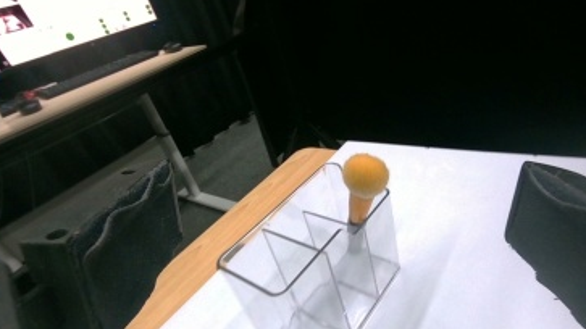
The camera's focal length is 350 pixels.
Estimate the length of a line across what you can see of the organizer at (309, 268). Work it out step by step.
True span ~ 11.4 cm
Opposite edges: (275, 210), (368, 315)
Apparent span = sqrt((368 - 275)**2 + (315 - 210)**2) = 140 px
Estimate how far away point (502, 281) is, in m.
0.283
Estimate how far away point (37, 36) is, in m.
1.298
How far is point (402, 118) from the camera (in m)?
1.133
